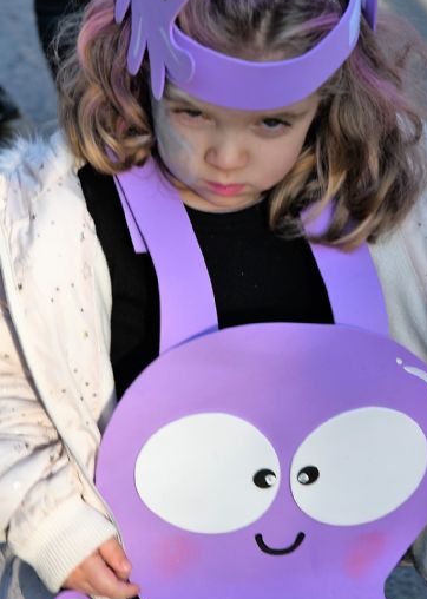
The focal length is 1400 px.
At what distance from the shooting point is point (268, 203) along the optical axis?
1.78 metres

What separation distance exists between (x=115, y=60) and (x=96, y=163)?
13 cm

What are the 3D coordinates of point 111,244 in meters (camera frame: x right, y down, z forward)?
(-0.13, -0.07, 1.74)

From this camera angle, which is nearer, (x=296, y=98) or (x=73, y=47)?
(x=296, y=98)

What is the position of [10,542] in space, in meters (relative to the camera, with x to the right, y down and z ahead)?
(-0.24, 0.29, 1.67)

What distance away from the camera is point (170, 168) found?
171cm

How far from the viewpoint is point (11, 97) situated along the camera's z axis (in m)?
3.84

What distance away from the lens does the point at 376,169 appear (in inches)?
68.0

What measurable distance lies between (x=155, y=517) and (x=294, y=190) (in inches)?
17.3

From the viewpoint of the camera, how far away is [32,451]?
5.58ft

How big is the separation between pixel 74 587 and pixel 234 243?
470 millimetres

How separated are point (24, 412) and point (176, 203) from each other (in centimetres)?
32

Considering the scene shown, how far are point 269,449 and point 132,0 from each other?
55 cm

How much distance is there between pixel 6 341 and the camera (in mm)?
1756

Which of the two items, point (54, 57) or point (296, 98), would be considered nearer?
point (296, 98)

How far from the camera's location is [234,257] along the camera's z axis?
70.3 inches

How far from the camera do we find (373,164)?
1.73m

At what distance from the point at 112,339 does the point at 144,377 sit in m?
0.21

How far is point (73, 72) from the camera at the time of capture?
5.85ft

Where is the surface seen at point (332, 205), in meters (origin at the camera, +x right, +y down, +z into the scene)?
(0.15, -0.12, 1.75)
